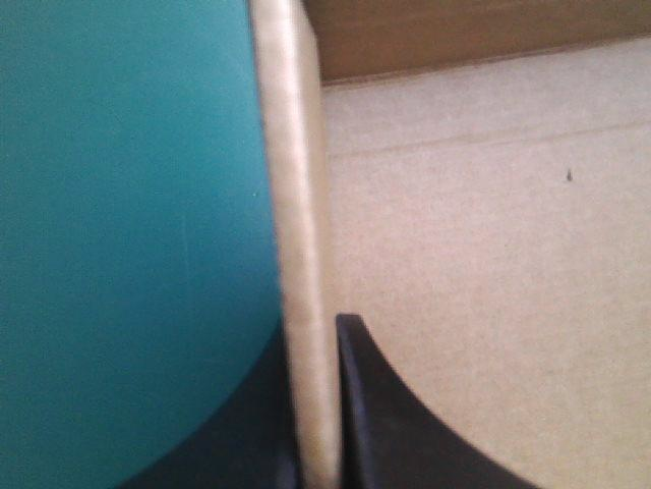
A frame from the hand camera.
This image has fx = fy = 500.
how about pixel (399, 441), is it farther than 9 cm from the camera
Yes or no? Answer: no
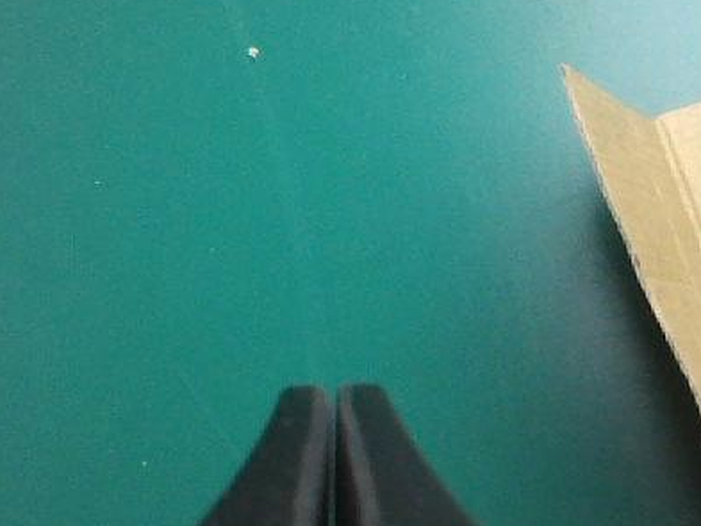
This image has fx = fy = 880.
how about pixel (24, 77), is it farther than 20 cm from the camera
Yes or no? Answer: yes
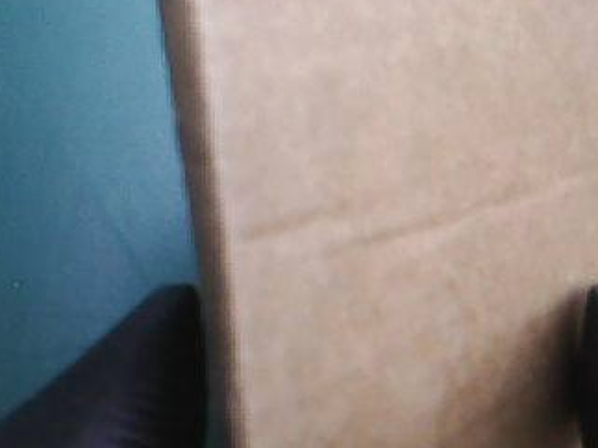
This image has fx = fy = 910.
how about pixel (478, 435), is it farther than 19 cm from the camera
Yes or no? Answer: no
